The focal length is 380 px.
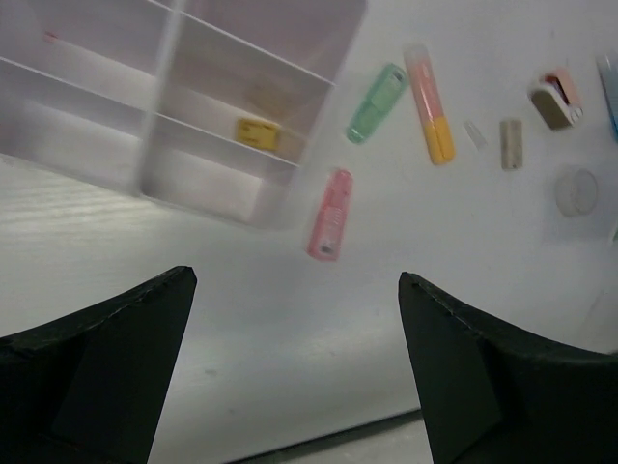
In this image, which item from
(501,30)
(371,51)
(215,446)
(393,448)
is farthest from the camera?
(501,30)

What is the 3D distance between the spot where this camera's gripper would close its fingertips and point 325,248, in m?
0.20

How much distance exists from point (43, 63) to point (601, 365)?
348 millimetres

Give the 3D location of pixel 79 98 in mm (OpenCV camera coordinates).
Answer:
(-139, -83, 227)

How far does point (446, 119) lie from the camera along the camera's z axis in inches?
14.73

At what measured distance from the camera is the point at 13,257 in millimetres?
273

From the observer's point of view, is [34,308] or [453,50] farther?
[453,50]

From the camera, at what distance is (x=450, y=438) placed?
0.09 meters

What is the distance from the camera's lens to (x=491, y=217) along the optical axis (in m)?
0.42

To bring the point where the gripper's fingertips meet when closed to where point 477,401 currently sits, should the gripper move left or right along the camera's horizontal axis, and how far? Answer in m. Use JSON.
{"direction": "right", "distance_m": 0.041}

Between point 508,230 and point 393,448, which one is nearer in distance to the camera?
point 393,448

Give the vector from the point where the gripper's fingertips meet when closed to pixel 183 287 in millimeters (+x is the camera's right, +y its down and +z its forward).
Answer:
(-41, 3, -8)

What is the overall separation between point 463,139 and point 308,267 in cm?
21.5

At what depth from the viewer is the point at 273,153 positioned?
0.32m

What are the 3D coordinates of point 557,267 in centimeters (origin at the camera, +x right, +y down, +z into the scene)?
(30.1, 3.8, 45.5)

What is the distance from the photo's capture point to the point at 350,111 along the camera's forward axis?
35.6cm

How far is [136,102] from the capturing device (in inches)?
11.49

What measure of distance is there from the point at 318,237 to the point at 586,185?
0.36 metres

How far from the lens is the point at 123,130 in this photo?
0.930 feet

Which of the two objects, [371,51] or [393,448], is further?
[393,448]

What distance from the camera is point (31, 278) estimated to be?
0.28 metres

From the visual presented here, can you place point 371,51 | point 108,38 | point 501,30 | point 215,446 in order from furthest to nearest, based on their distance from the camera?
point 501,30, point 371,51, point 215,446, point 108,38

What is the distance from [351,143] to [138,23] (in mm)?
200

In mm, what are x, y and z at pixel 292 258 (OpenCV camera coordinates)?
(-15, 21, 344)

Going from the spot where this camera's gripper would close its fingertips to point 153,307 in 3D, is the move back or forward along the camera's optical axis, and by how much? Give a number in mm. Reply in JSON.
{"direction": "back", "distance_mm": 35}

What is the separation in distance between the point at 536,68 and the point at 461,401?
1.541ft

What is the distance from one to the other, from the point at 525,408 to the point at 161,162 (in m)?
0.29
